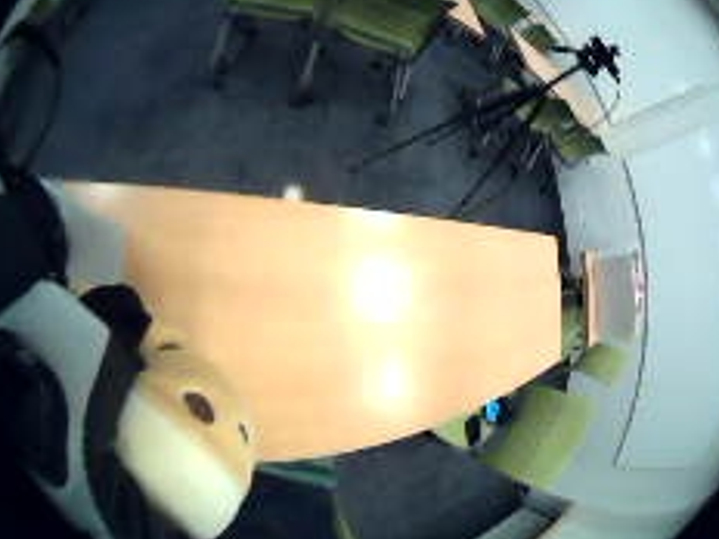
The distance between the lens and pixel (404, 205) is 124.6 cm.
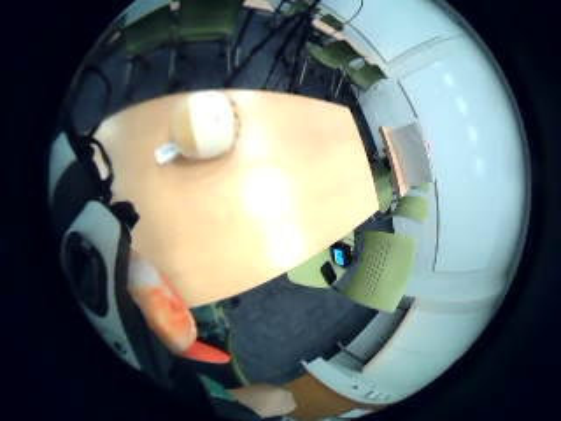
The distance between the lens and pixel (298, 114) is 34.2 cm.
